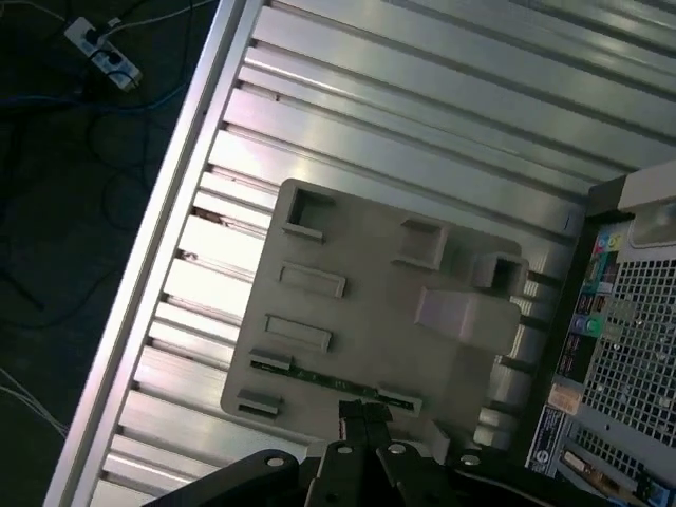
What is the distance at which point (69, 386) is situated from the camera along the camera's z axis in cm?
116.4

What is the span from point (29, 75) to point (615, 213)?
1434 mm

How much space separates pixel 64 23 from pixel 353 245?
1.289 m

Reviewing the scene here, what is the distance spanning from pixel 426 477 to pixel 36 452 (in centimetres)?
145.2

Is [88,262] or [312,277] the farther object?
[88,262]

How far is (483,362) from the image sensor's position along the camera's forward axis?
35.9 centimetres

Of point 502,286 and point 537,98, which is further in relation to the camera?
point 537,98

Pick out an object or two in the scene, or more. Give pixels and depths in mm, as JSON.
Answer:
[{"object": "grey fixture plate", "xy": [359, 255], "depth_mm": 357}]

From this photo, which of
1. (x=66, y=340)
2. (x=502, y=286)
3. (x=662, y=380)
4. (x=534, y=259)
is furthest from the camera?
(x=66, y=340)

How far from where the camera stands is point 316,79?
0.372 m

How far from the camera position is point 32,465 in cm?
116.2

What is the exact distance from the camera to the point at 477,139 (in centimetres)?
37.3

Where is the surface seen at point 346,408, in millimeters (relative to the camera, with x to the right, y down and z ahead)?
(4, 56, 158)

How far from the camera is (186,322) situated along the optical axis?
0.362 metres

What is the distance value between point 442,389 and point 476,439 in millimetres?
57

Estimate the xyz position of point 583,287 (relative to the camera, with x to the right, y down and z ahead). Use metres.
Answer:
(0.207, 0.024, 0.348)

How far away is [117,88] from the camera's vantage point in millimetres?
1182

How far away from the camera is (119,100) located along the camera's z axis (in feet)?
3.897
